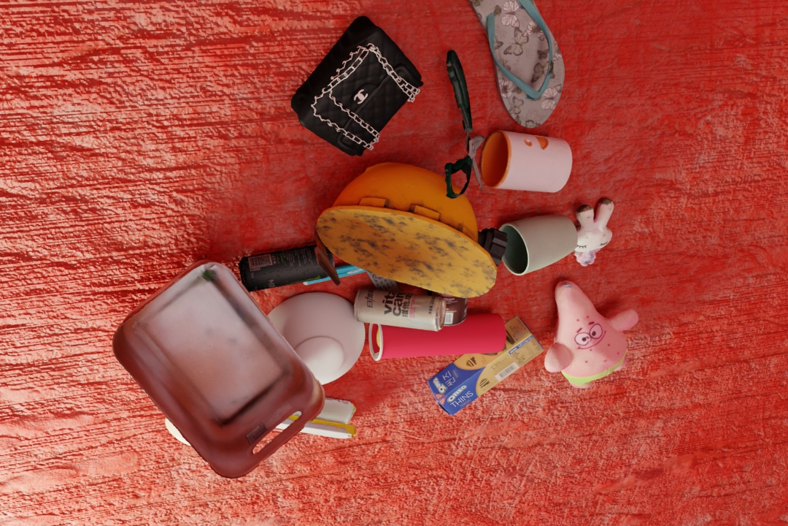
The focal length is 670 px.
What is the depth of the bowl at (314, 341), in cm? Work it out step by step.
Edge pixels: (287, 298), (347, 372)
True size across the view ≈ 15.1 cm
Size in the image = √((347 - 287)² + (372 - 298)²) = 95 px
Depth = focal length × true size / size in the image = 670 × 15.1 / 95 = 106.5 cm
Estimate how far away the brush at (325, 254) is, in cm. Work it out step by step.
Edge pixels: (314, 230), (340, 283)
True size across the view ≈ 8.2 cm
Size in the image = √((340 - 314)² + (283 - 230)²) = 59 px
Depth = focal length × true size / size in the image = 670 × 8.2 / 59 = 93.1 cm
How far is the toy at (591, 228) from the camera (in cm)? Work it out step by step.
Edge pixels: (588, 205), (585, 266)
True size across the view ≈ 10.1 cm
Size in the image = √((588 - 585)² + (266 - 205)²) = 61 px
Depth = focal length × true size / size in the image = 670 × 10.1 / 61 = 110.9 cm
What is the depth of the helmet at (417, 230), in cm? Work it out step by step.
Edge pixels: (319, 216), (496, 278)
True size across the view ≈ 26.3 cm
Size in the image = √((496 - 319)² + (278 - 216)²) = 188 px
Depth = focal length × true size / size in the image = 670 × 26.3 / 188 = 93.7 cm
